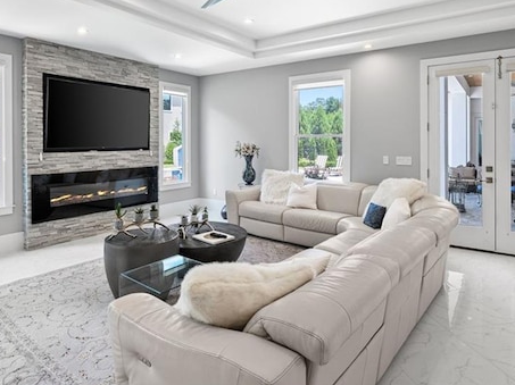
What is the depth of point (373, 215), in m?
3.897
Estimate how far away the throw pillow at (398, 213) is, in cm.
350.8
